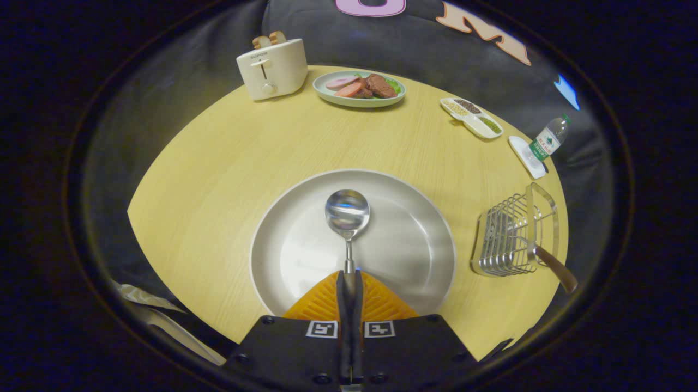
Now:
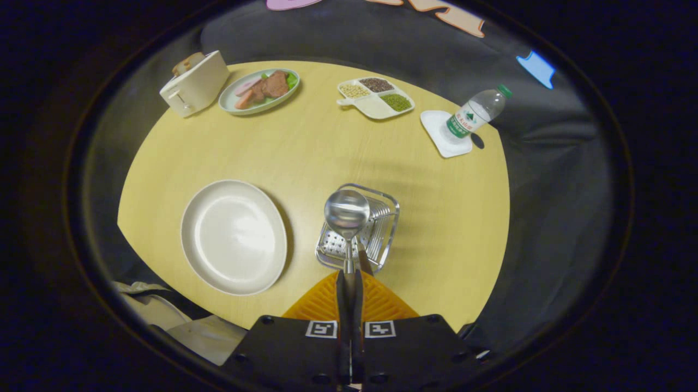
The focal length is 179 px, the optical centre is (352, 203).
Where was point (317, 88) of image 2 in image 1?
[420, 100]
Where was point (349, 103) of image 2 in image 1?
[460, 118]
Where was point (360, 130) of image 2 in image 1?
[474, 146]
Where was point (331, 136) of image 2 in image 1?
[454, 147]
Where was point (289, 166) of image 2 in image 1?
[423, 170]
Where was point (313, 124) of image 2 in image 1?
[433, 132]
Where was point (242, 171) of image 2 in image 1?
[361, 167]
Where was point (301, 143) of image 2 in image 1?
[428, 148]
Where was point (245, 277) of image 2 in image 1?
hidden
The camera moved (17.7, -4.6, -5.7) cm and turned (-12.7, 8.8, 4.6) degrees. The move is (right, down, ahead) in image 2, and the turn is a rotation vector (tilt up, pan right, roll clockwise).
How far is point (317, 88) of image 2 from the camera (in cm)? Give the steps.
Same point in image 1: (420, 100)
Lens distortion: too large to triangulate
Estimated depth ≈ 35.0 cm
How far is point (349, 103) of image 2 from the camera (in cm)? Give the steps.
Same point in image 1: (460, 118)
Lens distortion: too large to triangulate
Estimated depth ≈ 33.4 cm
